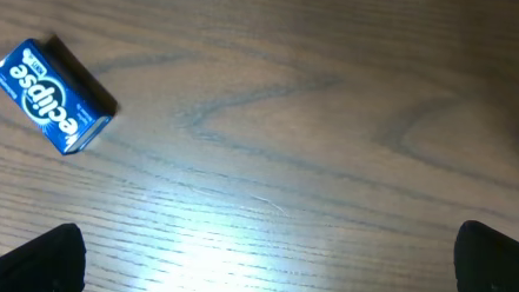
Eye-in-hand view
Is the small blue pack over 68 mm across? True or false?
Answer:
false
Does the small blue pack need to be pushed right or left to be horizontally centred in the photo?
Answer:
right
